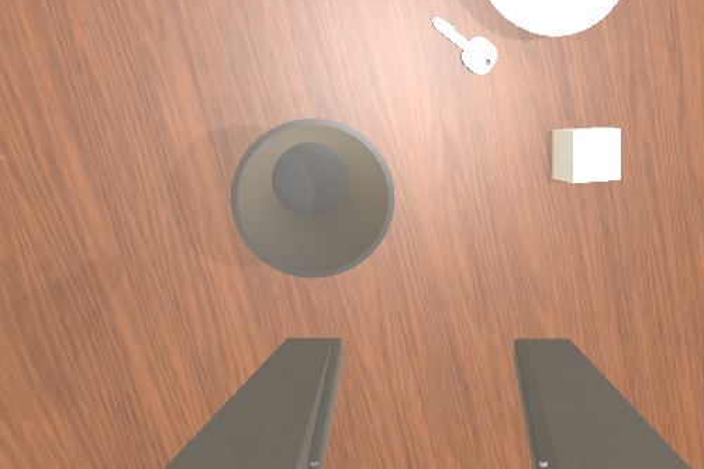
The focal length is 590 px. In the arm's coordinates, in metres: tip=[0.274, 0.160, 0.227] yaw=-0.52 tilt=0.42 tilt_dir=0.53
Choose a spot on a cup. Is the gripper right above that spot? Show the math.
Cup: pixel (313, 197)
Spot straight below the gripper: (332, 182)
Error right in the image ≈ -0.013 m
Error up in the image ≈ -0.009 m
Image right, in the arm's axes = (cos(yaw), sin(yaw)) = (cos(-0.52), sin(-0.52)) = (0.868, -0.497)
Image up, in the arm's axes = (-sin(yaw), cos(yaw)) = (0.497, 0.868)
Move = error right × image right + error up × image up = -0.013 × (0.868, -0.497) + (-0.009) × (0.497, 0.868) = (-0.016, -0.001) m
New position = tip + move = (0.274, 0.160) + (-0.016, -0.001) = (0.258, 0.159) m
Distance to move = √((-0.016)² + (-0.001)²) = 0.016 m
Lined up (within 0.02 m)? 0.016 < 0.02, so yes
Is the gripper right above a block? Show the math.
Block: pixel (586, 154)
Spot straight below the gripper: (332, 182)
Error right in the image ≈ 0.165 m
Error up in the image ≈ 0.020 m
Image right, in the arm's axes = (cos(yaw), sin(yaw)) = (cos(-0.52), sin(-0.52)) = (0.868, -0.497)
Image up, in the arm's axes = (-sin(yaw), cos(yaw)) = (0.497, 0.868)
Move = error right × image right + error up × image up = 0.165 × (0.868, -0.497) + 0.020 × (0.497, 0.868) = (0.153, -0.065) m
New position = tip + move = (0.274, 0.160) + (0.153, -0.065) = (0.427, 0.095) m
Distance to move = √(0.153² + (-0.065)²) = 0.166 m
Lined up (within 0.02 m)? 0.166 ≥ 0.02, so no
